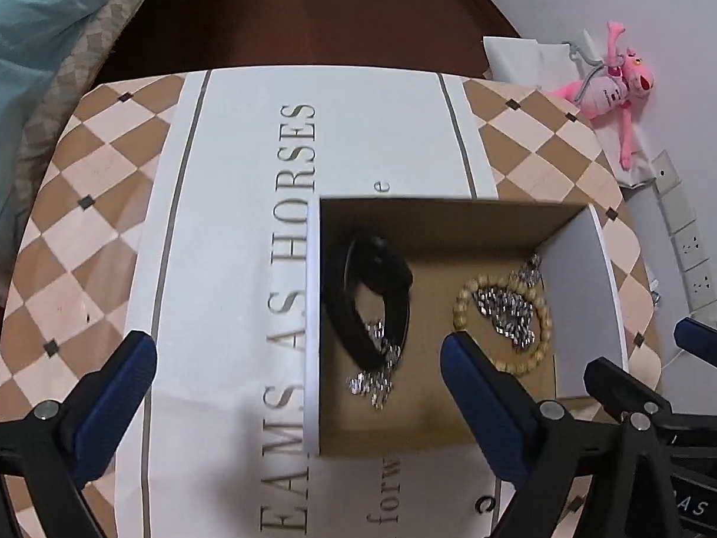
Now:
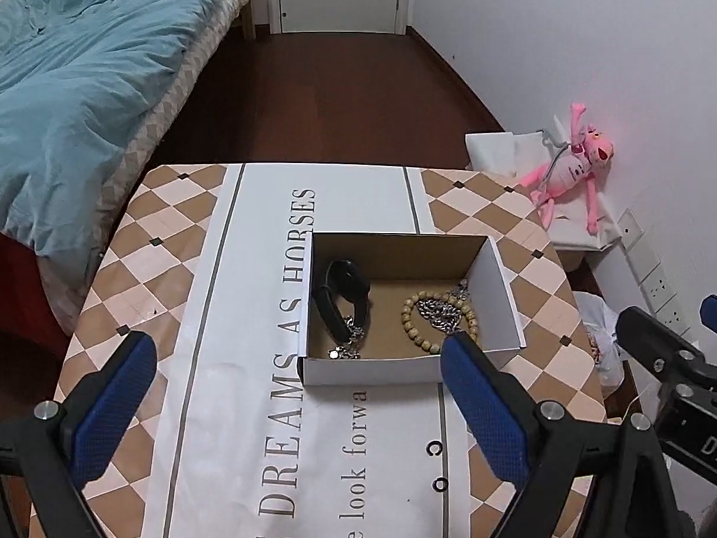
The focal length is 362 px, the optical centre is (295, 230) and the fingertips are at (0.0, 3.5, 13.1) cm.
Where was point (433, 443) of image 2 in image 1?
[483, 499]
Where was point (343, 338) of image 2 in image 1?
[371, 366]
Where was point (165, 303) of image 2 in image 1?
[101, 303]
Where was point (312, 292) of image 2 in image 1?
[323, 295]
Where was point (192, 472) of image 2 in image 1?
out of view
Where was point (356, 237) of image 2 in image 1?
[396, 200]
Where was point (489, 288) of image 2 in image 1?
[579, 275]
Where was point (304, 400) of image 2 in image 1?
[311, 458]
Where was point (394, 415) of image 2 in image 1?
[437, 468]
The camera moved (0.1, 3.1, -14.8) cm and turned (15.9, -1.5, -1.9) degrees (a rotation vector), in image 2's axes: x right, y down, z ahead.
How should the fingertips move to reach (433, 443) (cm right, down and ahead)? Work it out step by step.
Same point in image 1: (483, 499)
Lens distortion: too large to triangulate
Estimated depth ≈ 25.1 cm
Right of the camera ≈ 11.7 cm
Down from the camera ≈ 18.0 cm
Offset = (right, down, depth) − fingertips = (11.7, 18.0, 25.1) − (0.0, 3.5, 13.1) = (11.7, 14.5, 12.0) cm
Is that point where the fingertips would close? no
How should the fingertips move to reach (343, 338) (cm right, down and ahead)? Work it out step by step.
Same point in image 1: (371, 366)
Lens distortion: small
Without the rotation = (371, 366) rotated by (-15.9, 1.5, 1.9) degrees = (387, 502)
Parallax in y = 502 − 338 = 164 px
Pixels from centre = 502 − 230 = 272 px
Depth = (focal length × move down − pixels from centre × move ahead) / parallax = (362 × 3.1 − 272 × (-14.8)) / 164 = (1122.2 − (-4025.6)) / 164 = 5147.8 / 164 = 31.4 cm
Right of the camera ≈ 4.4 cm
Down from the camera ≈ 9.7 cm
Offset = (right, down, depth) − fingertips = (4.4, 9.7, 31.4) − (0.0, 3.5, 13.1) = (4.4, 6.2, 18.3) cm
Is that point where the fingertips would close? no
